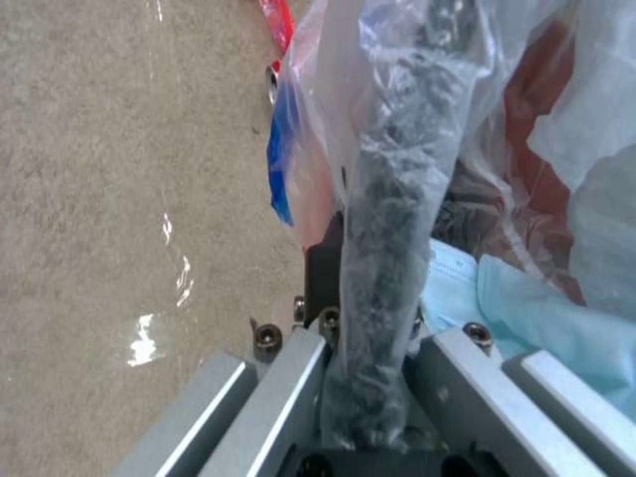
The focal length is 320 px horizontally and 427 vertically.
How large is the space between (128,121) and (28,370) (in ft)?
0.825

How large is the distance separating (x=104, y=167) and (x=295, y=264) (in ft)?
0.879

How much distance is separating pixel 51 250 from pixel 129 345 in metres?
0.127

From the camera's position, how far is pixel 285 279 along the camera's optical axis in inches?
17.82

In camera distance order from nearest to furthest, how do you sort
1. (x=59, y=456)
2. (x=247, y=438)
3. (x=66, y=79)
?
(x=247, y=438)
(x=59, y=456)
(x=66, y=79)

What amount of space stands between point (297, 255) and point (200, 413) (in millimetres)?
390

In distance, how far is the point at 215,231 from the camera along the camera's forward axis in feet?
1.448

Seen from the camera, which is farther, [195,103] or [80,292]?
[195,103]

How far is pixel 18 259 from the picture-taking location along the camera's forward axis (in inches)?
14.84

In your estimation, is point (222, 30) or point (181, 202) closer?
point (181, 202)

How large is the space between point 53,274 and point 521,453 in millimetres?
479

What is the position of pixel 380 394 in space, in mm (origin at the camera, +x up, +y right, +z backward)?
(-32, 17, -87)

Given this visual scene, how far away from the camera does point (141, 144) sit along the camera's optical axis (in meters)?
0.435

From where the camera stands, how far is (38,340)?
0.368 meters

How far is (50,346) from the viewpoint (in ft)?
1.215

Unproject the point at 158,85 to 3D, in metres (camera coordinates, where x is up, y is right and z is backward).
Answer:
(0.159, -0.225, -0.455)

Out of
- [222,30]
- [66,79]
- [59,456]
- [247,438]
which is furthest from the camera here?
[222,30]

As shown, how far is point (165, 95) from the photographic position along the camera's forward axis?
0.455 metres

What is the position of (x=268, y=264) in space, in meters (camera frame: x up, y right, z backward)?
(-0.029, -0.068, -0.452)

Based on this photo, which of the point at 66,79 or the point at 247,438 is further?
the point at 66,79

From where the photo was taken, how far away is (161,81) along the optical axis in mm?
457

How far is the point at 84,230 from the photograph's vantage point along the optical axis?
1.314ft

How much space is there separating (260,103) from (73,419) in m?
0.383
